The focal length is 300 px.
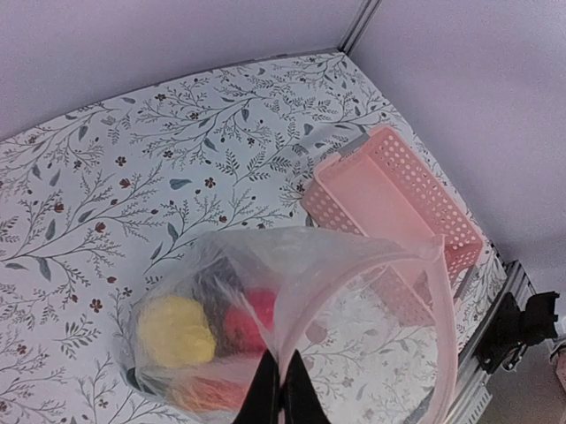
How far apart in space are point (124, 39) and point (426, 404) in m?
0.754

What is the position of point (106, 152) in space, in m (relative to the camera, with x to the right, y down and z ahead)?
(-0.266, -0.085, 0.405)

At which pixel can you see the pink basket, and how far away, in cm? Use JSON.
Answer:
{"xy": [398, 199], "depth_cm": 53.6}

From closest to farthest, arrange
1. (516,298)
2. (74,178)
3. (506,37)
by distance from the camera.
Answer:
(74,178) → (506,37) → (516,298)

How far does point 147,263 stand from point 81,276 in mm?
92

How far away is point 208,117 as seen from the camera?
489 mm

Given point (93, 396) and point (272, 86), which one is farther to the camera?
point (272, 86)

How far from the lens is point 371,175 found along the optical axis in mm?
539

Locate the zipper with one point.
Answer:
(447, 336)

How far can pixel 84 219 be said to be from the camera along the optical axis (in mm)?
354

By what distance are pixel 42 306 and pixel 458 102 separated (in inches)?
33.66

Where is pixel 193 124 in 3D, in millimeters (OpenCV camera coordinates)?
(-144, -140, 474)

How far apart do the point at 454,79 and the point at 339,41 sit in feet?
1.069

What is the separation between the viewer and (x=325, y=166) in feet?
1.340

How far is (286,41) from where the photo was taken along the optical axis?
24.26 inches

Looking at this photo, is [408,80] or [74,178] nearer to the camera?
[74,178]

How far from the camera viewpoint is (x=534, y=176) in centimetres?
49.5

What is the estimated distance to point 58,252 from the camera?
0.324m

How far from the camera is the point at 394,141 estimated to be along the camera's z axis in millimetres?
498
